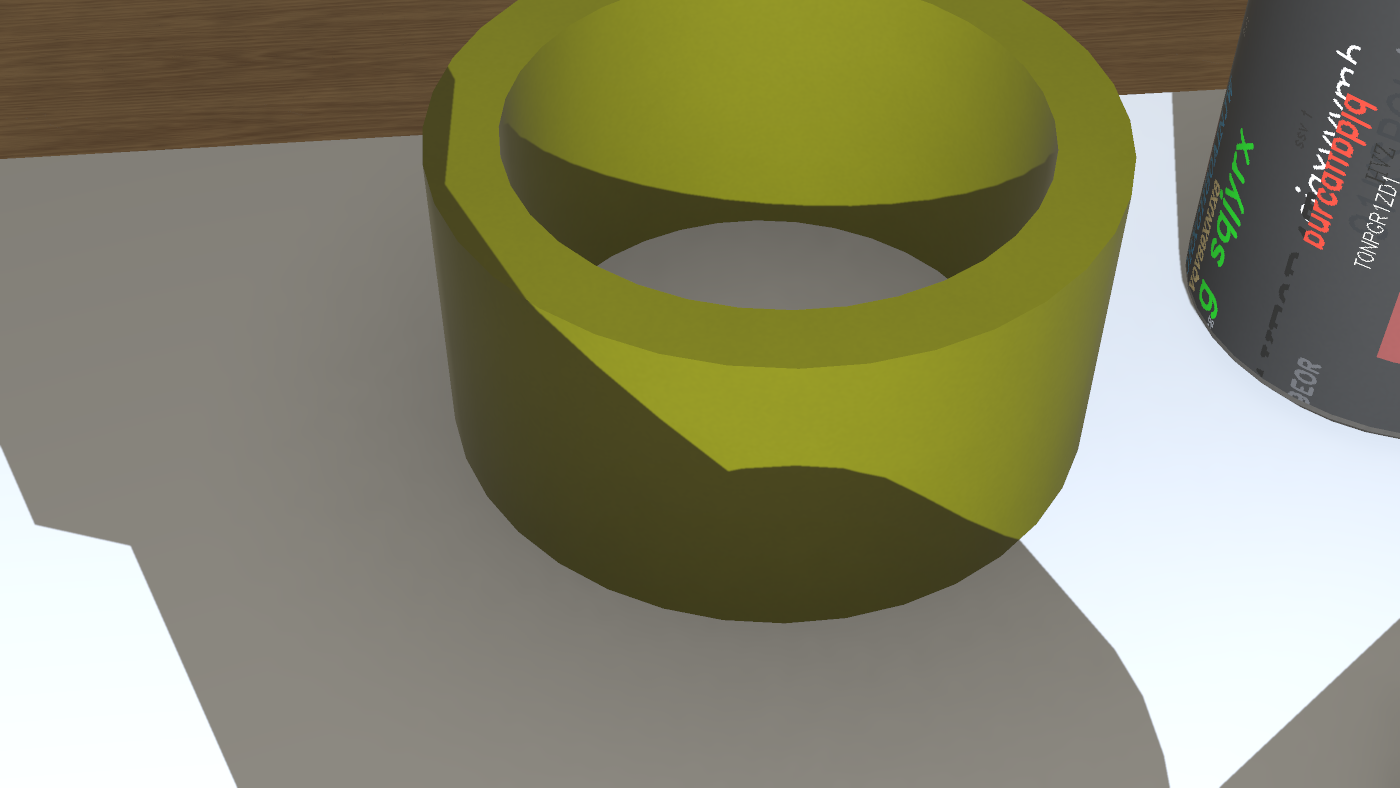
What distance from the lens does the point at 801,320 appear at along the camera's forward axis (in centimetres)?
22.5

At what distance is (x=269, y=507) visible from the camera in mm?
268

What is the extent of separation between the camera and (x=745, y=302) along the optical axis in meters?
0.300

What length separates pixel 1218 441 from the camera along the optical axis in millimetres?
278

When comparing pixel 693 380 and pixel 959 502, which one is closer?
pixel 693 380

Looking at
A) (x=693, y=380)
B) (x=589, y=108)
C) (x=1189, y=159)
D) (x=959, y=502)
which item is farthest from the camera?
(x=1189, y=159)

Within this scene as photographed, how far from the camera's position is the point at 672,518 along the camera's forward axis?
24.1 cm

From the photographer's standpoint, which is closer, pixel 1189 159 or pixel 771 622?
pixel 771 622

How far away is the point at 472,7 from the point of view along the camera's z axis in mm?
1564

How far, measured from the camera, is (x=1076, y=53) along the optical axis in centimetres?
26.6

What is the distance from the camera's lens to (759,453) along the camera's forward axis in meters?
0.230

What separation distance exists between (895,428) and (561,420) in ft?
0.141

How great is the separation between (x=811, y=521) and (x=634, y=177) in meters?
0.084

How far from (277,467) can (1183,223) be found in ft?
0.508

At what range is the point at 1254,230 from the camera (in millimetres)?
270

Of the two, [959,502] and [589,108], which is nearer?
[959,502]

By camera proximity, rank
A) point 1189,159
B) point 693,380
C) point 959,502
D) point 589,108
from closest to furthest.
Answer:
point 693,380
point 959,502
point 589,108
point 1189,159

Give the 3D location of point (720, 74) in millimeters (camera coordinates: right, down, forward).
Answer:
(3, -50, 293)

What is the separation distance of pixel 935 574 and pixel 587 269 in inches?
2.56

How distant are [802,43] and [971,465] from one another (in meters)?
0.082

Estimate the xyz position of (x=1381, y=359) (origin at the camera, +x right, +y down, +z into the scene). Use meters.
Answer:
(0.097, -0.005, 0.264)

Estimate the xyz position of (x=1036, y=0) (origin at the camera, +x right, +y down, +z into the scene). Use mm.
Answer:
(285, -334, 1574)

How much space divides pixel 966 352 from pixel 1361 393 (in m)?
0.078
